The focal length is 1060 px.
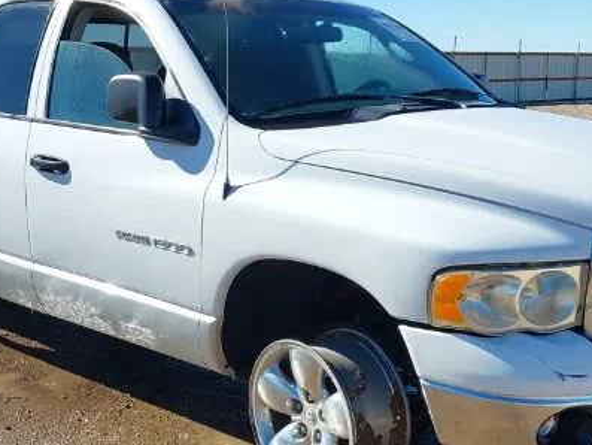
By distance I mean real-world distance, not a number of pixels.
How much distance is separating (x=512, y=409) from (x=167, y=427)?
2167mm

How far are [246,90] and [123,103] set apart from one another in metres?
0.53

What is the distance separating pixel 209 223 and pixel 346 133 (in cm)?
64

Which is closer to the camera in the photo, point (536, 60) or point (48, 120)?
point (48, 120)

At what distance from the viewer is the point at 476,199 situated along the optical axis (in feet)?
11.7

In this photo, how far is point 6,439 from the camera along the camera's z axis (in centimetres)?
490

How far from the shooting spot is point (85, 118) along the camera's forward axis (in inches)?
193

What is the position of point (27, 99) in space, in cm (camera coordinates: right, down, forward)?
(-131, -60, 524)

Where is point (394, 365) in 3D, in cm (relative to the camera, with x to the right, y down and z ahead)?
(36, 52, 386)

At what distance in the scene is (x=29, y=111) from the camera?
5204 millimetres

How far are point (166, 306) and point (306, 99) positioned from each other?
1066 millimetres

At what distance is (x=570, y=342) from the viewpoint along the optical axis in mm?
3402

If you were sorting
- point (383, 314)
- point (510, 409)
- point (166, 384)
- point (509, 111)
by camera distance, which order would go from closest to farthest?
1. point (510, 409)
2. point (383, 314)
3. point (509, 111)
4. point (166, 384)

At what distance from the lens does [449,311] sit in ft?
11.3

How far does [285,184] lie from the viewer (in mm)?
3984

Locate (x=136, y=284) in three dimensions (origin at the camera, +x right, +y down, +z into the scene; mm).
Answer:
(-692, 269, 4583)

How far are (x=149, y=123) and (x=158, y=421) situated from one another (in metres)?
1.60

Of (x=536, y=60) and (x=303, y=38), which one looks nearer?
(x=303, y=38)

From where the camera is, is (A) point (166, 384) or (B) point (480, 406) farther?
(A) point (166, 384)

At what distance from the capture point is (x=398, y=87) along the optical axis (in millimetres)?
4961

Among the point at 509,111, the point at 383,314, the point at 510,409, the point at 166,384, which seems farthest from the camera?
the point at 166,384

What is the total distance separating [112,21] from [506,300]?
106 inches

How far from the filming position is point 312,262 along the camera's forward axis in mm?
3784
